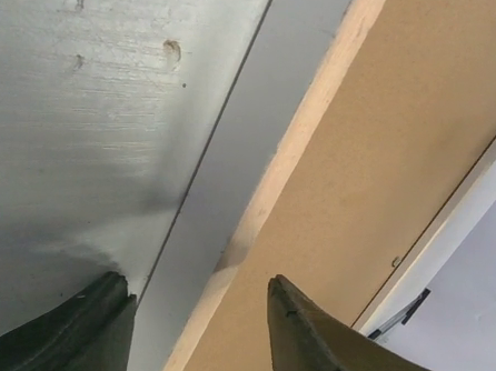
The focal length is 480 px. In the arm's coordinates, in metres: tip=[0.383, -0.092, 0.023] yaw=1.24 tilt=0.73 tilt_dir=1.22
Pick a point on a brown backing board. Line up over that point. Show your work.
Brown backing board: at (475, 27)
Spot straight below the gripper: (194, 280)
Gap right in the picture ≈ 0.171 m
Gap up in the picture ≈ 0.017 m
Picture right, in the arm's axes = (cos(yaw), sin(yaw)) = (cos(1.24), sin(1.24)) = (0.325, 0.946)
Picture up, in the arm's axes = (-sin(yaw), cos(yaw)) = (-0.946, 0.325)
Move = gap right · picture right + gap up · picture up = 0.171 · (0.325, 0.946) + 0.017 · (-0.946, 0.325) = (0.039, 0.167) m
New position = tip + move = (0.383, -0.092) + (0.039, 0.167) = (0.422, 0.075) m
Length of the move = √(0.039² + 0.167²) = 0.171 m
Lined up to begin with (within 0.02 m)? 0.171 ≥ 0.02, so no
